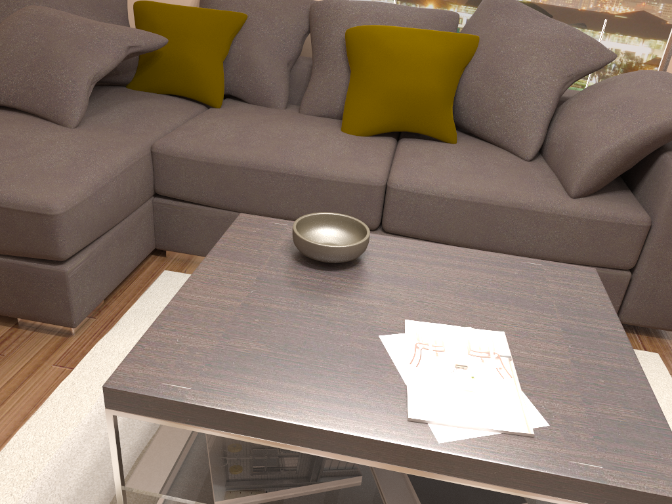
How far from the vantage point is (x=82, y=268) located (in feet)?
6.75

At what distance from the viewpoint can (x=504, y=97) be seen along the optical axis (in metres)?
2.61

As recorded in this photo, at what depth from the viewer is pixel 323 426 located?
1.08m

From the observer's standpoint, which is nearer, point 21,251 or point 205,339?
point 205,339

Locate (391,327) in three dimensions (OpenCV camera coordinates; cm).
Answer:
(13, 18, 138)

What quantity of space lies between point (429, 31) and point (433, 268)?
1.59 meters

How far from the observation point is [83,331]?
216 cm

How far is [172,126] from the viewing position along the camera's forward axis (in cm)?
266

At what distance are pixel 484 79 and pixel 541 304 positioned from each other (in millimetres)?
1495

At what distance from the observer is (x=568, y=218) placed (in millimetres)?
2240

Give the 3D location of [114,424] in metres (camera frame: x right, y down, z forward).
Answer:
(-0.45, 0.35, 1.17)

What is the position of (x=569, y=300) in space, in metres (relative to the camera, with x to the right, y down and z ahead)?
(0.63, 0.13, 1.57)

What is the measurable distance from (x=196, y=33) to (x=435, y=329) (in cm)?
224

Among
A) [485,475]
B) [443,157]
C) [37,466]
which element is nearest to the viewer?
[485,475]

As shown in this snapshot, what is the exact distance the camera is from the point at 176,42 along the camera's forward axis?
294 centimetres

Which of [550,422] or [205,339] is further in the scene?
[205,339]

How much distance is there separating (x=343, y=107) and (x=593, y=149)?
4.00ft

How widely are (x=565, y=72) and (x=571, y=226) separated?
743mm

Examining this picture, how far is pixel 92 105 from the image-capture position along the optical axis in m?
2.68

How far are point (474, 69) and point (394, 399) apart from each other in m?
2.03

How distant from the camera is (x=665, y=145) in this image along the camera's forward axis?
232 cm

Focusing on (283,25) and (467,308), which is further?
(283,25)

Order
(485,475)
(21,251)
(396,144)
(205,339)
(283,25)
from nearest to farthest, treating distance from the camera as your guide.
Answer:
(485,475) → (205,339) → (21,251) → (396,144) → (283,25)
